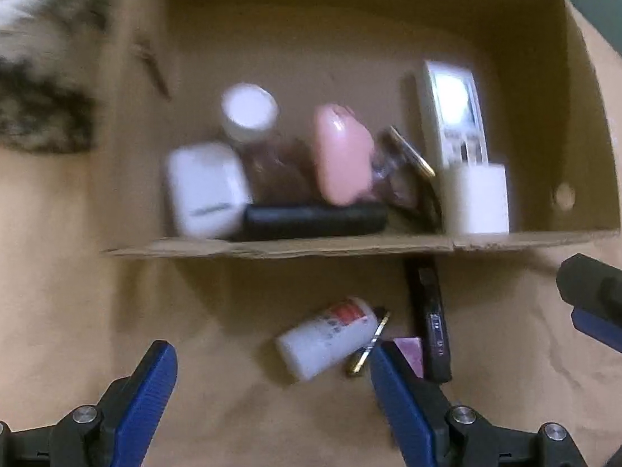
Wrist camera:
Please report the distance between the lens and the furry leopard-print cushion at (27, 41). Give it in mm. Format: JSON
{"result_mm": 146}

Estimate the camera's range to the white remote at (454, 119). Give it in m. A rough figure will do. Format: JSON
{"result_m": 0.20}

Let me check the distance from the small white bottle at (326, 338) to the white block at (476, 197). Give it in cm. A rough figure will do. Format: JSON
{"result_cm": 12}

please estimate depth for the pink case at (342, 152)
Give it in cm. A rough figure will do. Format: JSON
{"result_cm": 17}

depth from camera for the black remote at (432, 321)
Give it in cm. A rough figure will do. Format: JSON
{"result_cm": 19}

